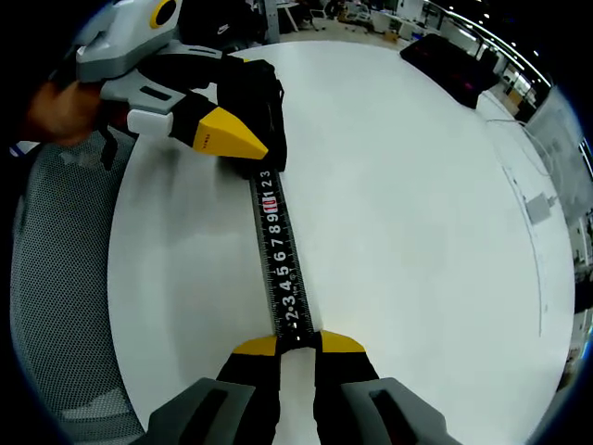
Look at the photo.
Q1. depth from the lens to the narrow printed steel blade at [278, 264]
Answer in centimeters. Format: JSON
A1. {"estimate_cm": 12.3}

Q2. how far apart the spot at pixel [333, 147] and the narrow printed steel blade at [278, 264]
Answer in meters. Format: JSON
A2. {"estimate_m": 0.123}

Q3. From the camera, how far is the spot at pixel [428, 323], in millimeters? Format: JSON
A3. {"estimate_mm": 124}

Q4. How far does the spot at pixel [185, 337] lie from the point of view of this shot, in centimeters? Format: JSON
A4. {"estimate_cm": 12.6}

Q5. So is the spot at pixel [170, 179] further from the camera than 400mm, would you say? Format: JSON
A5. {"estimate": false}

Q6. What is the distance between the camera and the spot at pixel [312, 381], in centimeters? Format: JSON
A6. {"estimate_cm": 11.6}

